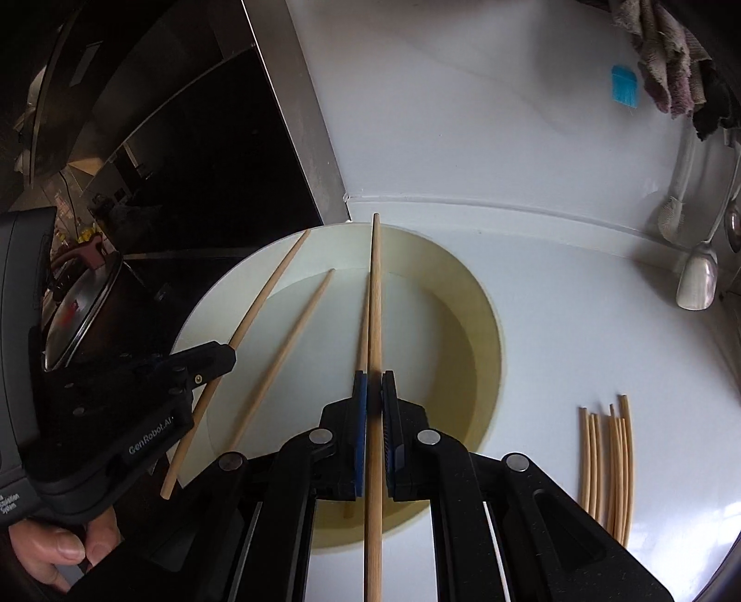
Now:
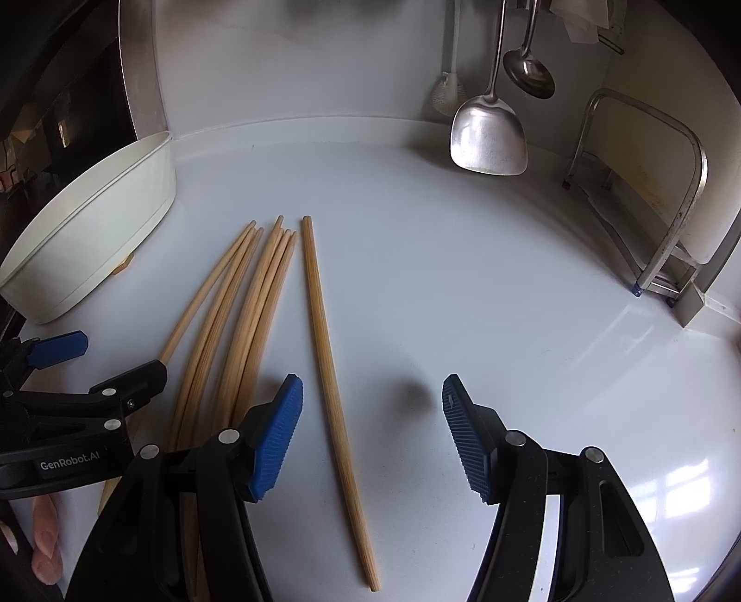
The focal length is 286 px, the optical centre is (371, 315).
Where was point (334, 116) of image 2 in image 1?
[575, 217]
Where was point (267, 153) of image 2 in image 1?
[515, 257]
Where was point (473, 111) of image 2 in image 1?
[699, 262]
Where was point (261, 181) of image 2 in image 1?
[550, 322]
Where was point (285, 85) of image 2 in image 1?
[527, 169]
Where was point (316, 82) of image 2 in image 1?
[563, 175]
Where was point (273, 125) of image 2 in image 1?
[508, 213]
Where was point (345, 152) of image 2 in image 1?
[594, 271]
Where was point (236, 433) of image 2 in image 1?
on the gripper
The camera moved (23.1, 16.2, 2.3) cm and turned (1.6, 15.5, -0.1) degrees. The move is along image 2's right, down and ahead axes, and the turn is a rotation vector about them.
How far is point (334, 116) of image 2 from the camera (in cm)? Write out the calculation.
Match in image 1: (575, 217)
Lens distortion: too large to triangulate
Depth ≈ 32.7 cm
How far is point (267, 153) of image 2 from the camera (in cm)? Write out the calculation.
Match in image 1: (515, 257)
Lens distortion: too large to triangulate
Depth ≈ 33.0 cm
